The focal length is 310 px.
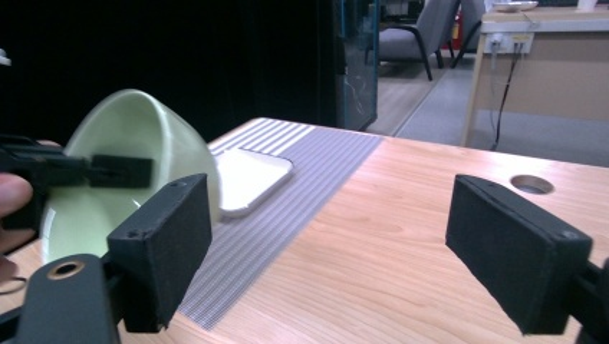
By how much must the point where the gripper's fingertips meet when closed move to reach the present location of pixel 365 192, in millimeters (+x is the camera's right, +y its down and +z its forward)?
(78, 23, 329)

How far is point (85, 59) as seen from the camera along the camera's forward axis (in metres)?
0.99

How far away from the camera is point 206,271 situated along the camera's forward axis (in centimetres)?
34.1

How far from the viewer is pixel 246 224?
1.325ft

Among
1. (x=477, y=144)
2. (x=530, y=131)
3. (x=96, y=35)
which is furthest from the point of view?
(x=530, y=131)

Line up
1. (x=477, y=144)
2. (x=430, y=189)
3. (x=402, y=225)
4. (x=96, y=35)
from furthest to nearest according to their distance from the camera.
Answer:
1. (x=477, y=144)
2. (x=96, y=35)
3. (x=430, y=189)
4. (x=402, y=225)

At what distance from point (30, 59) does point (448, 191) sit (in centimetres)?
111.6

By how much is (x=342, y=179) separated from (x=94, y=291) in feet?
1.42

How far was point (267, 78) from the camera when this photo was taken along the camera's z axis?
157.3 cm

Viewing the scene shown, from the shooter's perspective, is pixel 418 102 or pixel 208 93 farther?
pixel 418 102

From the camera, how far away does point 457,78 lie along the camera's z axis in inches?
116.75

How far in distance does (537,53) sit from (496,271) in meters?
1.57

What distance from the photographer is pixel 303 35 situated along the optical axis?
1.38 meters

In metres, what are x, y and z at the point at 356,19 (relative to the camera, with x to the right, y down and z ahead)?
(0.282, -0.812, 1.654)

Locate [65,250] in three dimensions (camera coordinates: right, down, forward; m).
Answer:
(-0.154, 0.051, 0.199)

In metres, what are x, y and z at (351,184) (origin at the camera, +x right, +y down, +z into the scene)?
(0.070, 0.019, 0.463)

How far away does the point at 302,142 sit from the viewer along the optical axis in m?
0.60

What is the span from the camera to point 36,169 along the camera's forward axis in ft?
0.59

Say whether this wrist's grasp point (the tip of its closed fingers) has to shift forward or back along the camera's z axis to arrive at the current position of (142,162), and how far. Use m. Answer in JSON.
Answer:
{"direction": "forward", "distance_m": 0.114}

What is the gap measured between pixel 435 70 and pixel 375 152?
10.312ft

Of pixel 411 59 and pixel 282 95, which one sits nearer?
pixel 282 95

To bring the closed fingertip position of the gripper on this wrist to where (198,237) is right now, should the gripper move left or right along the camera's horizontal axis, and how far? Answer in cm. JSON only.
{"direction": "left", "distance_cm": 3.8}

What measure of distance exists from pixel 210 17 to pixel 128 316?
1494 millimetres

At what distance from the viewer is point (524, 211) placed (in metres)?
0.07

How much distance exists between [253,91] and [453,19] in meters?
2.63

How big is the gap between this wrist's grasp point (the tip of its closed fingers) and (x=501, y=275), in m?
0.06

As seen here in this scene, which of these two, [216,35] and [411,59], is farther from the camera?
[411,59]
